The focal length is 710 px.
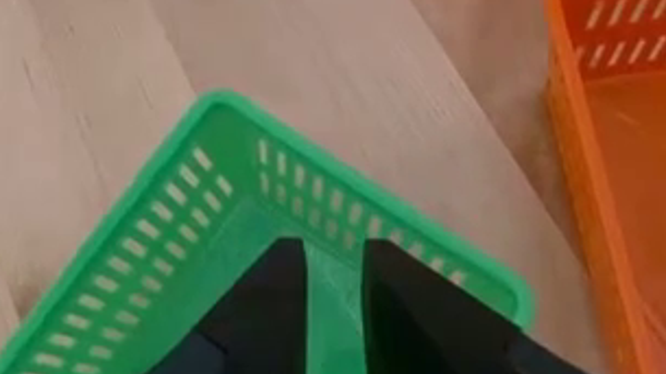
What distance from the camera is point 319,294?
9.89 inches

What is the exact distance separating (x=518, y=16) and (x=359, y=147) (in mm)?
82

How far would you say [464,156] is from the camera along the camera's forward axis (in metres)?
0.264

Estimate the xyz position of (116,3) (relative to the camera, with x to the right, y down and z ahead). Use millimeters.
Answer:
(-91, -77, 286)

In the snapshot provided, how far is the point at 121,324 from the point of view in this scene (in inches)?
9.22

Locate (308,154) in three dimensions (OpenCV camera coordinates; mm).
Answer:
(-8, -10, 207)

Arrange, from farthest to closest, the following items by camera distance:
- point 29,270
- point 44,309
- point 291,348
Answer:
1. point 29,270
2. point 44,309
3. point 291,348

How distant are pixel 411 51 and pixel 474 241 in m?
0.077

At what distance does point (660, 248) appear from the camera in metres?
0.253

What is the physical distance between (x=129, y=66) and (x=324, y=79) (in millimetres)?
79

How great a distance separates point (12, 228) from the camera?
0.858 ft

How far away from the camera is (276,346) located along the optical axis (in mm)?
69

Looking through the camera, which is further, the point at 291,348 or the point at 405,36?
the point at 405,36

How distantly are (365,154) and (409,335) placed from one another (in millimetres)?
187

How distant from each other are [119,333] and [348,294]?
80 mm

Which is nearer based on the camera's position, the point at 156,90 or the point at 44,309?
the point at 44,309

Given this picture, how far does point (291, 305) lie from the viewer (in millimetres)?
79

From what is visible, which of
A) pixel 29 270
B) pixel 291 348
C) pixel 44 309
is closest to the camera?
pixel 291 348

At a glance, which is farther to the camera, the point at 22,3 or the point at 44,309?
the point at 22,3

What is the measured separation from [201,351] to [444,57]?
22.4 centimetres

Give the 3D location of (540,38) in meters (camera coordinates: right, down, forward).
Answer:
(0.079, -0.057, 0.276)

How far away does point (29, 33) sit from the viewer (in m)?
0.284

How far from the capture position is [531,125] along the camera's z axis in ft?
0.874
